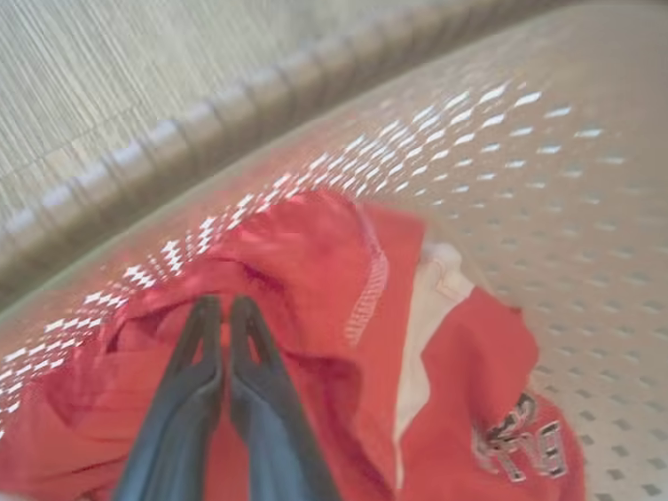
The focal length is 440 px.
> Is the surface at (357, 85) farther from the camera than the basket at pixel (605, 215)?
no
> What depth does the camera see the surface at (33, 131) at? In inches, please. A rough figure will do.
7 inches
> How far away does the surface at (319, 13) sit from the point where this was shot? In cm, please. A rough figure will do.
24 centimetres
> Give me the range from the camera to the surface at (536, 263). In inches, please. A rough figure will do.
9 inches
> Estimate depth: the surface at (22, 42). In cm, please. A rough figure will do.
19 centimetres
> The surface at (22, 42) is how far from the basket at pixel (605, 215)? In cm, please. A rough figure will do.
27 centimetres
